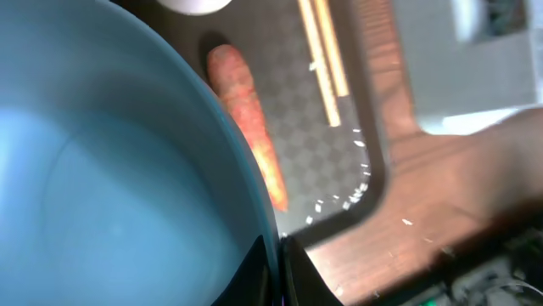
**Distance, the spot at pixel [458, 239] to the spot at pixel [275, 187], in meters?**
0.220 m.

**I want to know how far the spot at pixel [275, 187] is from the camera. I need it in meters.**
0.212 m.

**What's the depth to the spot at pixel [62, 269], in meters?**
0.136 m.

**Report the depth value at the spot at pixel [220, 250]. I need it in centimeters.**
12.0 cm.

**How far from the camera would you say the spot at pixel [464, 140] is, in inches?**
10.8 in.

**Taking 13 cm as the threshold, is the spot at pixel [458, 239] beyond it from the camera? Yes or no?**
Yes.

